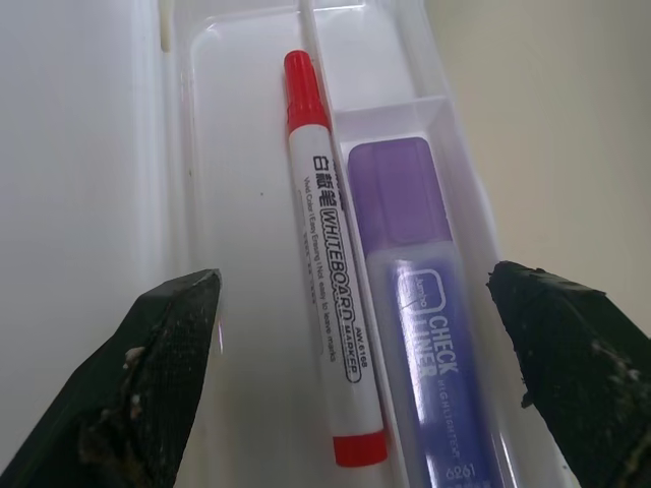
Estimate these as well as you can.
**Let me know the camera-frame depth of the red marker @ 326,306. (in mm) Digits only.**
106

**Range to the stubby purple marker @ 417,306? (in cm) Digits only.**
10.4

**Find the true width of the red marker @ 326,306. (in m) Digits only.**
0.012

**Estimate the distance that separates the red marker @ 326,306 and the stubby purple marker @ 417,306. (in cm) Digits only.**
2.4

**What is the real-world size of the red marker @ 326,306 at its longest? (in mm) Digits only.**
121

